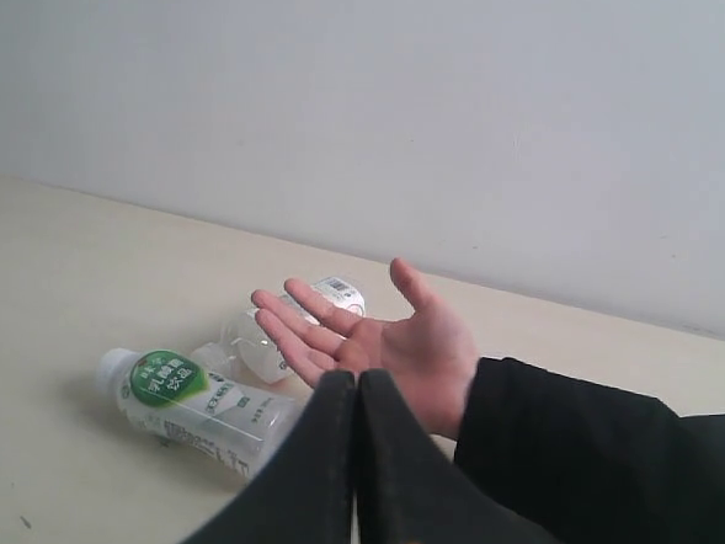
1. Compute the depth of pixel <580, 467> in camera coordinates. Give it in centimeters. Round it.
About 30 cm.
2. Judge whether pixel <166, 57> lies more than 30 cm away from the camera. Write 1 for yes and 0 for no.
1
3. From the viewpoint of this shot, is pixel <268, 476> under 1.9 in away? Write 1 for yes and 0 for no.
0
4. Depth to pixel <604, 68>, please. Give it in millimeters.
About 594 mm.
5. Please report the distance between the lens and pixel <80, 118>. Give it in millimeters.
About 840 mm.
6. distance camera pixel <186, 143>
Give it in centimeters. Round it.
About 80 cm.
